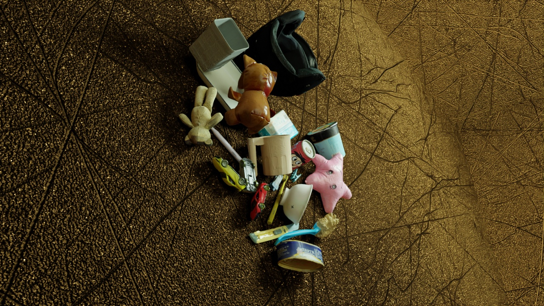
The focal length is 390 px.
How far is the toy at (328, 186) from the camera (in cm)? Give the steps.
Endpoints: (332, 155), (332, 212)
Real size ≈ 18.0 cm
Size in pixels = 212 - 155 = 57 px
Distance from the camera = focal length × real size / size in pixels = 390 × 18.0 / 57 = 123.2 cm
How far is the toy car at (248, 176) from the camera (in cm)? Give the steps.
Endpoints: (245, 157), (250, 193)
Real size ≈ 9.1 cm
Size in pixels = √((250 - 245)² + (193 - 157)²) = 36 px
Distance from the camera = focal length × real size / size in pixels = 390 × 9.1 / 36 = 98.6 cm
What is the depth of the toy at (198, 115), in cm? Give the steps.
Endpoints: (200, 85), (200, 145)
Real size ≈ 14.1 cm
Size in pixels = 145 - 85 = 60 px
Distance from the camera = focal length × real size / size in pixels = 390 × 14.1 / 60 = 91.7 cm
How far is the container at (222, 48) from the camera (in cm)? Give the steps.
Endpoints: (194, 58), (238, 27)
Real size ≈ 13.7 cm
Size in pixels = √((238 - 194)² + (58 - 27)²) = 54 px
Distance from the camera = focal length × real size / size in pixels = 390 × 13.7 / 54 = 98.9 cm
